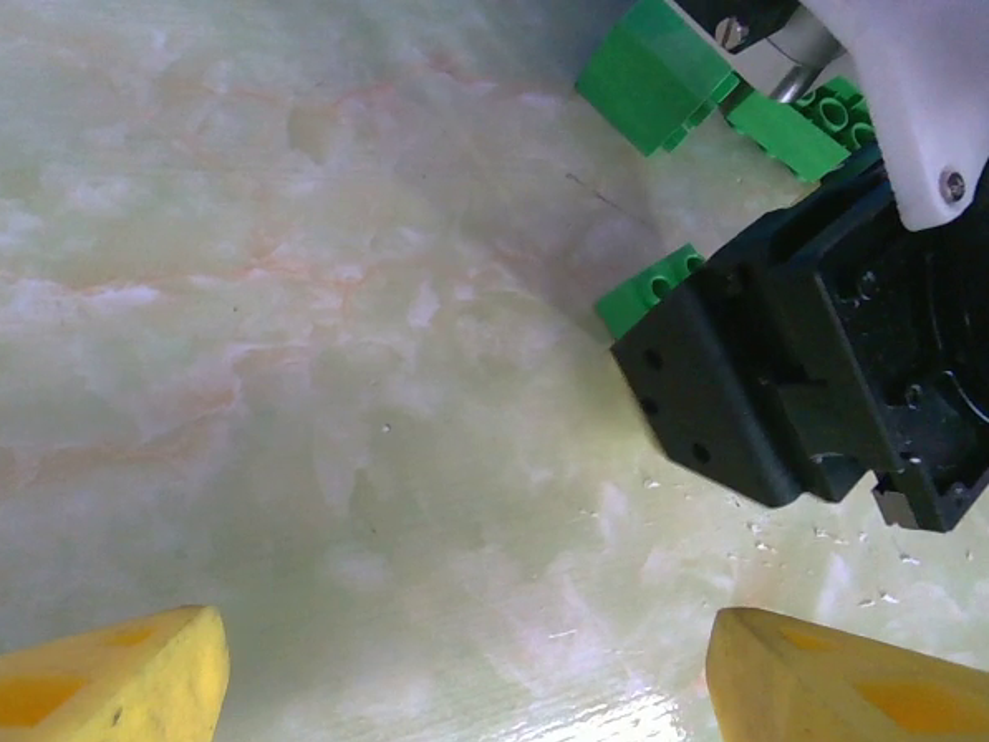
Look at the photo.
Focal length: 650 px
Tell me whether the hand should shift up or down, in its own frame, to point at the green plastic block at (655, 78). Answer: Up.
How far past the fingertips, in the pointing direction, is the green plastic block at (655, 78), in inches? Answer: Roughly 6.7 in.
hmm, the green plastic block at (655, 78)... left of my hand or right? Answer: Right.
